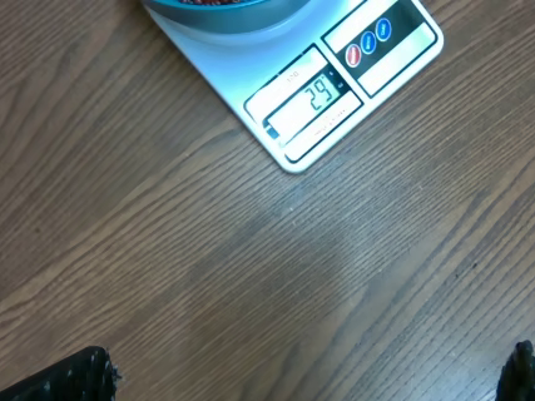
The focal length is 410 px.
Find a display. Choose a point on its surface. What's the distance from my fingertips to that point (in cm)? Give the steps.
Where the fingertips would meet: pixel (308, 370), depth ~ 9.5 cm
Display: pixel (320, 93), depth ~ 28.8 cm
Ahead = object depth - fingertip depth = 28.8 - 9.5 = 19.3 cm
Right of the fingertips ~ 0.6 cm
Down from the fingertips ~ -12.8 cm
Total distance = sqrt(ahead**2 + right**2 + down**2) = sqrt(19.3**2 + 0.6**2 + (-12.8)**2) = 23.2 cm
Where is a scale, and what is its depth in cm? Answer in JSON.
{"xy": [303, 74], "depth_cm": 28.6}
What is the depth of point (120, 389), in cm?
29.9
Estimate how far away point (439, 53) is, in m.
0.309
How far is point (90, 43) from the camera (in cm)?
30.5
